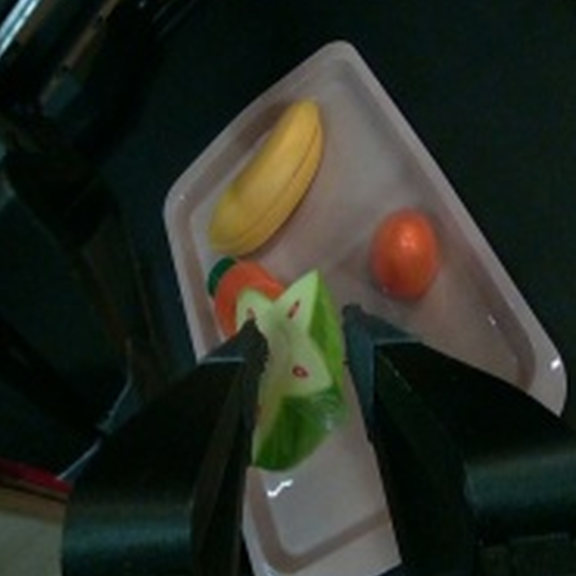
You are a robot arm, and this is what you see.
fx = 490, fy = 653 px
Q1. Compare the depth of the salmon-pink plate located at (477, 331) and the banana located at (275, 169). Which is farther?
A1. The banana

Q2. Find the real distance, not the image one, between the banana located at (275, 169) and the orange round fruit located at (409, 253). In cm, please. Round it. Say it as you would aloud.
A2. Nine centimetres

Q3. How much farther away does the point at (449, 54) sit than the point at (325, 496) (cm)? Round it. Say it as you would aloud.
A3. Five centimetres

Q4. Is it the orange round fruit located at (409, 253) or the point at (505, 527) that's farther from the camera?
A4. The orange round fruit located at (409, 253)

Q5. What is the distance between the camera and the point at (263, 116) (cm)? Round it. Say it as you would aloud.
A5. Thirty-one centimetres

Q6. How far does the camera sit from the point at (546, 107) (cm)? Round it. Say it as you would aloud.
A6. Twenty-four centimetres

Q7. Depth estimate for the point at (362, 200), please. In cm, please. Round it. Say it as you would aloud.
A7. Twenty-seven centimetres

